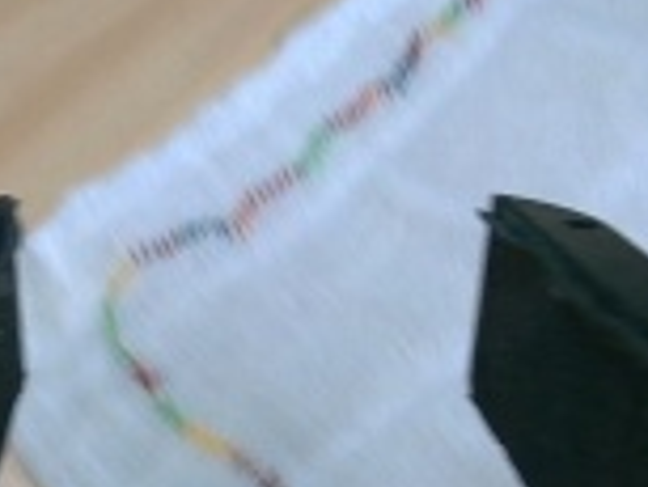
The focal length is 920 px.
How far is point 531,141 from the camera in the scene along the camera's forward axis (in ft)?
0.75

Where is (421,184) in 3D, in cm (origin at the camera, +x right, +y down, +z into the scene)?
(2.2, -1.4, 22.2)

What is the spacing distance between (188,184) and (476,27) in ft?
0.28

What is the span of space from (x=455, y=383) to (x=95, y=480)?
0.08m

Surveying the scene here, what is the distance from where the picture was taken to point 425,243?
21.3 cm

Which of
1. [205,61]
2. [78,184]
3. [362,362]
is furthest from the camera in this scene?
[205,61]

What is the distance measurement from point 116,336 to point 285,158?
61mm

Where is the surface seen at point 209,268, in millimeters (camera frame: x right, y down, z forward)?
(-27, 6, 210)

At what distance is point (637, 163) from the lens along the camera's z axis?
0.23m

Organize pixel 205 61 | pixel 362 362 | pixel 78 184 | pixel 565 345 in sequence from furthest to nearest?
pixel 205 61 → pixel 78 184 → pixel 362 362 → pixel 565 345

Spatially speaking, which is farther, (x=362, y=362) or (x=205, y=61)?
(x=205, y=61)

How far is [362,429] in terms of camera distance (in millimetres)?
188

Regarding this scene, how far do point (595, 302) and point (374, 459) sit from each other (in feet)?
0.34

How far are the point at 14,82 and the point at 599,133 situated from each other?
0.490 ft

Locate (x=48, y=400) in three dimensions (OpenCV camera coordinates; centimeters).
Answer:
(-6.0, 3.4, 19.2)

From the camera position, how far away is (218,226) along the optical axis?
8.51 inches

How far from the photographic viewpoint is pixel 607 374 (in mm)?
86

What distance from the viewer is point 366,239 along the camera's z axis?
0.701 ft

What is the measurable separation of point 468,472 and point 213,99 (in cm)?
11.3

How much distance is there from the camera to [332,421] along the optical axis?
19.0cm

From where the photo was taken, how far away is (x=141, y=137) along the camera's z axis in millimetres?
232

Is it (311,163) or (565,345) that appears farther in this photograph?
(311,163)
